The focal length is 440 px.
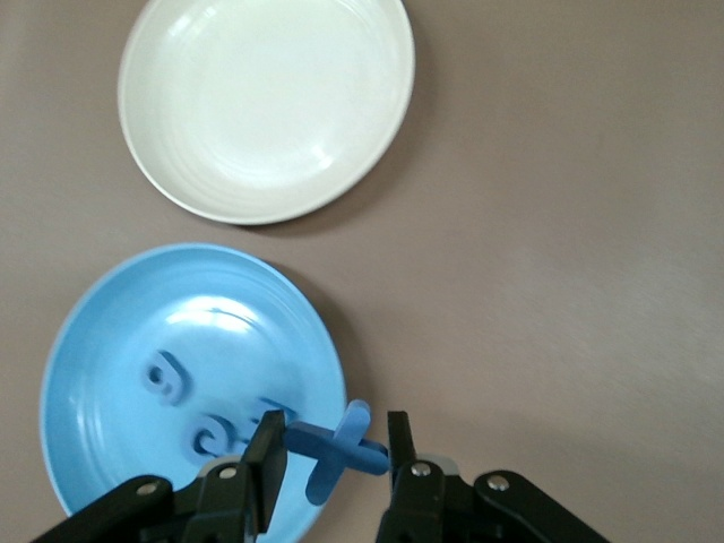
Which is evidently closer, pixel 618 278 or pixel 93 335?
pixel 618 278

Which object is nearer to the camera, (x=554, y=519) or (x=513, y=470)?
(x=554, y=519)

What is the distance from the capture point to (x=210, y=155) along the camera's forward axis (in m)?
0.30

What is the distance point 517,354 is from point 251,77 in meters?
0.26

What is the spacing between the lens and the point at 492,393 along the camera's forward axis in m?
0.26

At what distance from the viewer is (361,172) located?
26.1 centimetres

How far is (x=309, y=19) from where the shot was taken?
11.89 inches

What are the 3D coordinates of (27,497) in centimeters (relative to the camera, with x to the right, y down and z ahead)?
(-23.4, 15.5, 30.1)

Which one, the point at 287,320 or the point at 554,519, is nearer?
the point at 554,519

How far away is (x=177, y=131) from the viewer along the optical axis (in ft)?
1.00

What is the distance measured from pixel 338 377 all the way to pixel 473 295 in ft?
0.31

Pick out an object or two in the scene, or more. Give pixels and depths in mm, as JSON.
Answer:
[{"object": "blue letter", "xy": [335, 450], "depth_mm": 150}]

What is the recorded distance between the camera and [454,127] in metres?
0.28

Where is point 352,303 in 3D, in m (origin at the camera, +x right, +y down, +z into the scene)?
(-0.008, 0.019, 0.276)

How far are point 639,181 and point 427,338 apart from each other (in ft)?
0.51

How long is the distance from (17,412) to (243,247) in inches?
8.06

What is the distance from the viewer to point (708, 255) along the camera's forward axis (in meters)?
0.24

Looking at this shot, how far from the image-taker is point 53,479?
26.4 centimetres
